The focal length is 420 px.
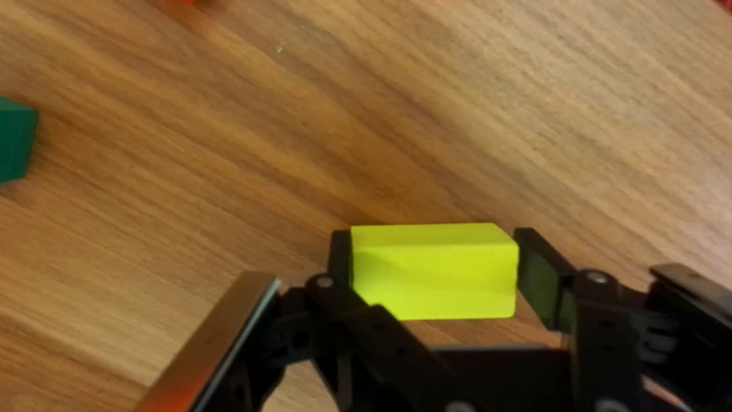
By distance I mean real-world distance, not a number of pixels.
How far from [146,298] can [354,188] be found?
0.103 meters

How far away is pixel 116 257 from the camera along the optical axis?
0.178m

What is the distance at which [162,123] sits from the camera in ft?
0.540

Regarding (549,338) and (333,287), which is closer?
(333,287)

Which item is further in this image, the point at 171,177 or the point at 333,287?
the point at 171,177

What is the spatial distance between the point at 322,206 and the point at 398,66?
2.47 inches

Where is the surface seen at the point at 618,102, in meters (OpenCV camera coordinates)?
(0.098, -0.041, 0.164)

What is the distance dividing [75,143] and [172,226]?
4.9 cm

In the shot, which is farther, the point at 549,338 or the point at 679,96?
the point at 549,338

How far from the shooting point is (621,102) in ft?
0.537

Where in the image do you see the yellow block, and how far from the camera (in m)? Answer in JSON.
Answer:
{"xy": [434, 281], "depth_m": 0.151}

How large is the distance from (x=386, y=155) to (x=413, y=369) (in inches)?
4.04

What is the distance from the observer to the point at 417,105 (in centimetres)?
16.3

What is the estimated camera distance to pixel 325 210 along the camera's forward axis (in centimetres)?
17.3

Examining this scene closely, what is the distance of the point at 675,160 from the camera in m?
0.170

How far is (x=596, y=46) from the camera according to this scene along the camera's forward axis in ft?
0.520

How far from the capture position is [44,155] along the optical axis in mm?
168

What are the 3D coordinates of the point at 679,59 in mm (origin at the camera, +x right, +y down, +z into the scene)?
(120, -57, 161)
